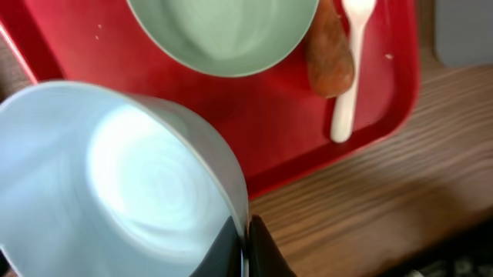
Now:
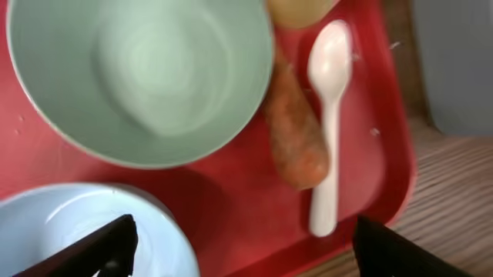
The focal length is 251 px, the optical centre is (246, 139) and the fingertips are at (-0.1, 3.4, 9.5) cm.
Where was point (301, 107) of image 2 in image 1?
[336, 26]
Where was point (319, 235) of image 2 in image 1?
[337, 140]
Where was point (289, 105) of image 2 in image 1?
[327, 23]
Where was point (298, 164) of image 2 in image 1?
[329, 74]
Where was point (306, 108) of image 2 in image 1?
[339, 28]
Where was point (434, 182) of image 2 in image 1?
[429, 105]
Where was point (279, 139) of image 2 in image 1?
[315, 53]
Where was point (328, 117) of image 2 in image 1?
[354, 40]
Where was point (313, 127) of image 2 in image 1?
[344, 43]
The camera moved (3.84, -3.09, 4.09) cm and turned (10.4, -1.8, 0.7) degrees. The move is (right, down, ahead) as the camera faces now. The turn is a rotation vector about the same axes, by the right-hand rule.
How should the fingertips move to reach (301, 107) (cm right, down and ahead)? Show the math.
Match in image 1: (336, 26)
Lens distortion: small
With the camera's turn undone = (336, 26) rotated by (-10.4, 1.8, -0.7) degrees = (338, 75)
Parallax in x = 338 − 301 = 37 px
Pixels from centre = 338 − 246 = 92 px
Depth = (focal length × move right − pixels from centre × move ahead) / parallax = (251 × 3.84 − 92 × 4.09) / 37 = (963.84 − 376.28) / 37 = 587.56 / 37 = 15.9 cm
Right of the camera = (x − centre x) × depth / focal length = (301 − 246) × 15.9 / 251 = 3.5 cm
Down from the camera = (y − centre y) × depth / focal length = (107 − 139) × 15.9 / 251 = -2.0 cm
Offset = (right, down, depth) − fingertips = (3.5, -2.0, 15.9) − (-0.1, 3.4, 9.5) = (3.6, -5.4, 6.4) cm
Between the fingers? no
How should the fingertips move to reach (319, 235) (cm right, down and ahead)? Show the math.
Match in image 1: (337, 140)
Lens distortion: small
With the camera's turn undone = (337, 140) rotated by (-10.4, 1.8, -0.7) degrees = (348, 185)
Parallax in y = 185 − 235 = -50 px
Pixels from centre = 185 − 139 = 46 px
Depth = (focal length × move down − pixels from centre × move ahead) / parallax = (251 × (-3.09) − 46 × 4.09) / (-50) = (-775.59 − 188.14) / (-50) = -963.73 / (-50) = 19.3 cm
Right of the camera = (x − centre x) × depth / focal length = (319 − 246) × 19.3 / 251 = 5.6 cm
Down from the camera = (y − centre y) × depth / focal length = (235 − 139) × 19.3 / 251 = 7.4 cm
Offset = (right, down, depth) − fingertips = (5.6, 7.4, 19.3) − (-0.1, 3.4, 9.5) = (5.7, 4.0, 9.8) cm
Between the fingers? no
